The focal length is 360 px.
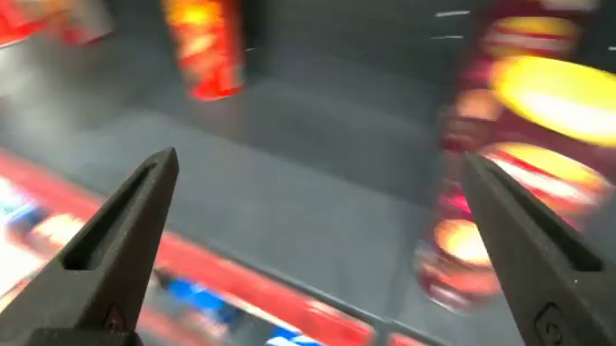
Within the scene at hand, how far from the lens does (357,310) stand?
1.036ft

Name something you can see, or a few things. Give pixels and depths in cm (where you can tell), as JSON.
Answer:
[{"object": "red chip can", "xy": [201, 33], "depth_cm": 43.7}, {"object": "shelf", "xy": [307, 195], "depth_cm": 39.5}, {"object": "purple chip can", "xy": [518, 173]}]

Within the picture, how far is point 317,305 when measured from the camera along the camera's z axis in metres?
0.32

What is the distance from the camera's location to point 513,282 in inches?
3.76

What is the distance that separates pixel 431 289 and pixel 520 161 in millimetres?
140

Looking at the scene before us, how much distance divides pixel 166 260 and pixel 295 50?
1.068 feet

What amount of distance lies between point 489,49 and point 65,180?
0.47 metres

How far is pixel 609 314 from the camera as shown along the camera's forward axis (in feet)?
0.23

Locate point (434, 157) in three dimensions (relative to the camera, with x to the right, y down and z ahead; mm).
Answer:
(148, -18, 436)

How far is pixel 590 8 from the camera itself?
0.37 metres

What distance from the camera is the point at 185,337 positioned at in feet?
2.16

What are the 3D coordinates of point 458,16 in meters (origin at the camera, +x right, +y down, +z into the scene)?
(0.167, -0.175, 0.411)

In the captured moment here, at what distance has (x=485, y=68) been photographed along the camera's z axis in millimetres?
379

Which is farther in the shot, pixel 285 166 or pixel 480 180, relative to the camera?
pixel 285 166

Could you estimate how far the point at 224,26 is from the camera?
45.0cm

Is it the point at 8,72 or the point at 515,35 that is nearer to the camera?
the point at 515,35

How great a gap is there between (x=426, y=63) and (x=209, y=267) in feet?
1.15

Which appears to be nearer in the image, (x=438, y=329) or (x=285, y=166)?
(x=438, y=329)
